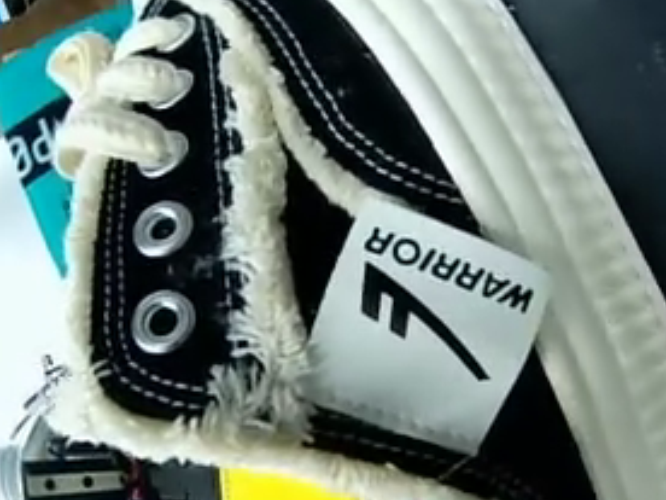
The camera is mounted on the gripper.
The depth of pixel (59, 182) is 0.360 m.
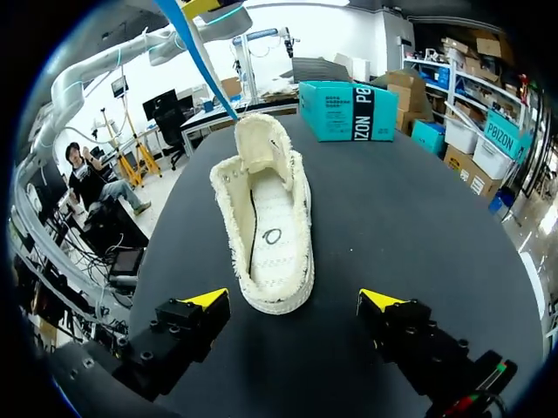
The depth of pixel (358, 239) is 0.221 m.
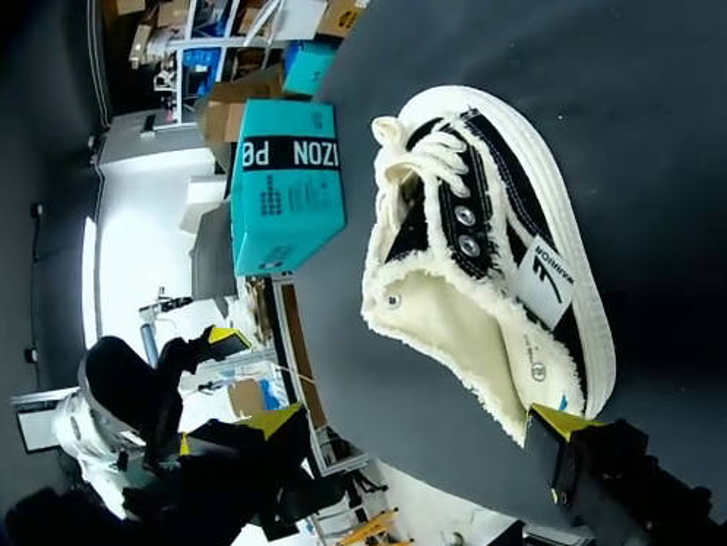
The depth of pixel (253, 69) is 2.454 m.
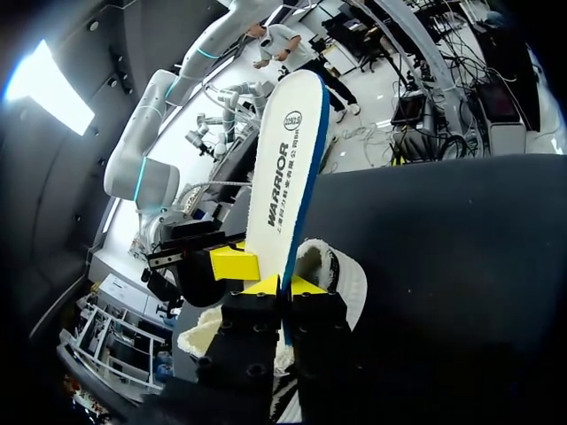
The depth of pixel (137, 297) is 2.717 m.
